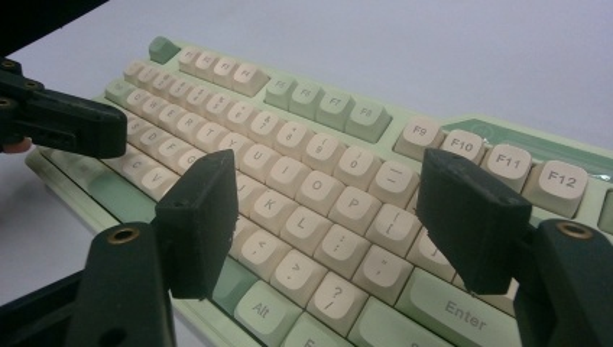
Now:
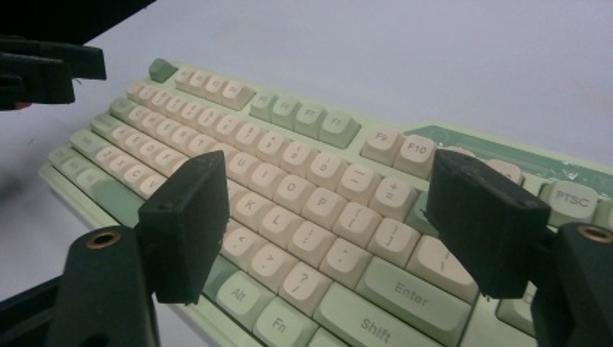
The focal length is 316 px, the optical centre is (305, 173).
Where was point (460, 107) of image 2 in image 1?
[493, 100]
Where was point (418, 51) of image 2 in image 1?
[443, 37]
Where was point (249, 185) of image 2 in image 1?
[267, 182]
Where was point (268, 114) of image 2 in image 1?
[286, 102]
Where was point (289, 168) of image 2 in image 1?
[313, 163]
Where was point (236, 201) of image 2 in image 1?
[254, 200]
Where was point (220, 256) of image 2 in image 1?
[237, 262]
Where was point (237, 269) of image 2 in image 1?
[257, 279]
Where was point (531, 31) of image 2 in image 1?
[567, 18]
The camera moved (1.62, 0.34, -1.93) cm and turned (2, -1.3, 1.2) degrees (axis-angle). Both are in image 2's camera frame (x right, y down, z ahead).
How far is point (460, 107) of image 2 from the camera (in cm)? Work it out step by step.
In image 1: (493, 100)
Lens distortion: small
Without the rotation = (493, 100) rotated by (-2, 1.3, -1.2) degrees = (500, 107)
Parallax in x = 500 − 460 = 40 px
Pixels from centre = 500 − 305 = 195 px
Depth = (focal length × move right − pixels from centre × move ahead) ÷ parallax = (316 × 1.62 − 195 × (-1.93)) ÷ 40 = (511.92 − (-376.35)) ÷ 40 = 888.27 ÷ 40 = 22.2 cm
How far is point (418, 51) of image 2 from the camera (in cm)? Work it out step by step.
In image 1: (443, 37)
Lens distortion: small
Without the rotation = (443, 37) rotated by (-2, 1.3, -1.2) degrees = (447, 46)
Parallax in x = 447 − 418 = 29 px
Pixels from centre = 447 − 305 = 142 px
Depth = (focal length × move right − pixels from centre × move ahead) ÷ parallax = (316 × 1.62 − 142 × (-1.93)) ÷ 29 = (511.92 − (-274.06)) ÷ 29 = 785.98 ÷ 29 = 27.1 cm
